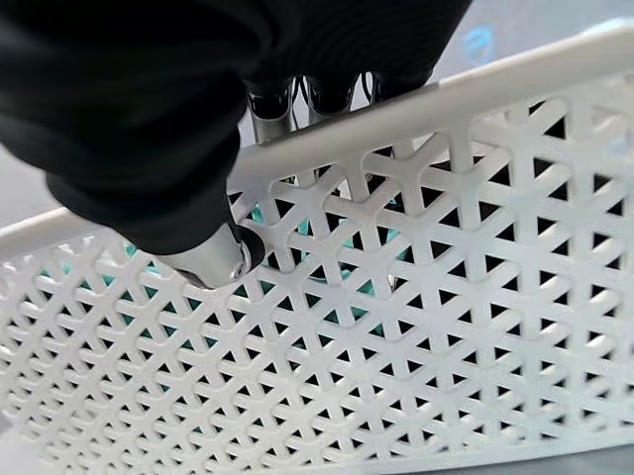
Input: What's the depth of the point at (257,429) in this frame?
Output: 0.182 m.
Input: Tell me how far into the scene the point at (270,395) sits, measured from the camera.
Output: 0.172 m.
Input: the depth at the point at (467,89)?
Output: 0.088 m.
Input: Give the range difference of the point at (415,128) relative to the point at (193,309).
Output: -0.060 m.
